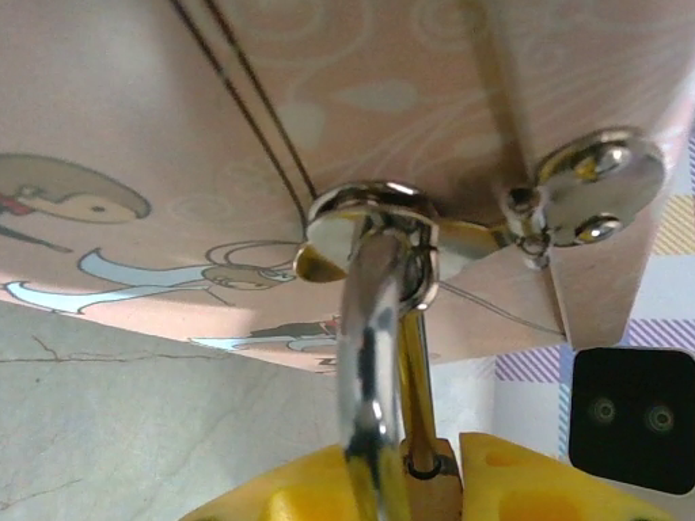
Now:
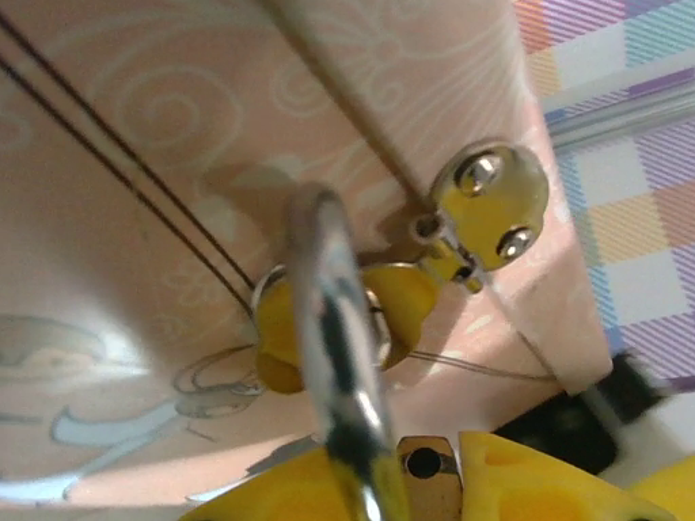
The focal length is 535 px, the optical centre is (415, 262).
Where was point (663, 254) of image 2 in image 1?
[689, 258]
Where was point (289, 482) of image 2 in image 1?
on the gripper
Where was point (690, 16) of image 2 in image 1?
out of view
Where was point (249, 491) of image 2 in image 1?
on the gripper
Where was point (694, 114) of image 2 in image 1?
out of view
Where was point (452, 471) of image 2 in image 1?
on the gripper
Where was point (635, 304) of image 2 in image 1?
[650, 301]
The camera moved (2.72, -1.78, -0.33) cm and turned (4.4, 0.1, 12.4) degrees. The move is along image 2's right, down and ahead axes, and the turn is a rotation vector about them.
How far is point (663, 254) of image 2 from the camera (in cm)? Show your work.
Same point in image 1: (689, 258)
Lens distortion: small
Without the rotation = (689, 258) rotated by (-4.4, -0.1, -12.4) degrees = (685, 240)
Parallax in x = 685 - 663 = 22 px
Pixels from centre = 685 - 415 = 270 px
Depth = (focal length * move right - pixels from centre * move ahead) / parallax = (535 * 2.72 - 270 * (-0.33)) / 22 = (1455.2 - (-89.1)) / 22 = 1544.3 / 22 = 70.2 cm
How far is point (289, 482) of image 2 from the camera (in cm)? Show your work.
Same point in image 1: it moves with the camera, so can't triangulate
Depth by eye: about 7.3 cm
